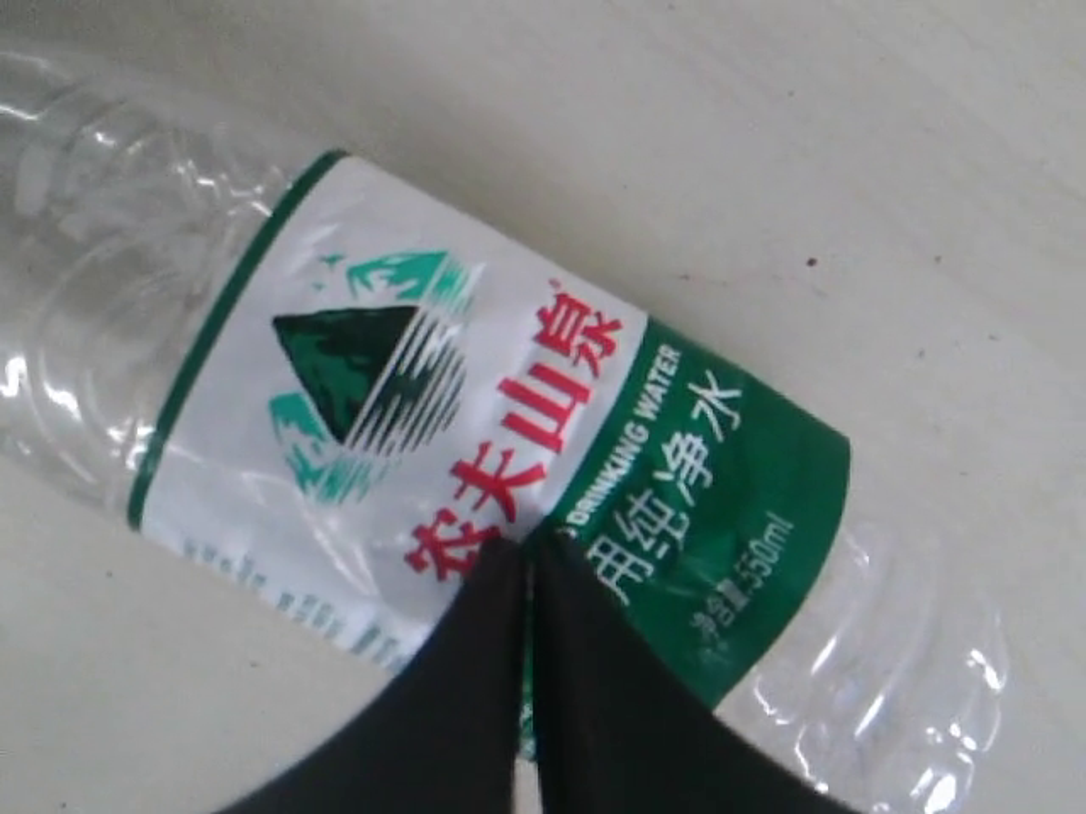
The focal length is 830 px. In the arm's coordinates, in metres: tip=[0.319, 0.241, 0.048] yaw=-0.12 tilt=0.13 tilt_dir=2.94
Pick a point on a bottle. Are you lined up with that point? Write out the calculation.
Bottle: pixel (389, 389)
Going straight down, the gripper lands at: (567, 448)
Gap right in the image ~ -0.022 m
Gap up in the image ~ 0.028 m
Image right, in the arm's axes = (cos(yaw), sin(yaw)) = (cos(-0.12), sin(-0.12)) = (0.993, -0.120)
Image up, in the arm's axes = (-sin(yaw), cos(yaw)) = (0.120, 0.993)
Move = gap right * image right + gap up * image up = -0.022 * (0.993, -0.120) + 0.028 * (0.120, 0.993) = (-0.018, 0.030) m
Target = tip + move = (0.319, 0.241) + (-0.018, 0.030) = (0.301, 0.271) m
Length of the move = sqrt((-0.018)**2 + 0.030**2) = 0.035 m
Lined up (within 0.02 m)? 0.035 >= 0.02, so no
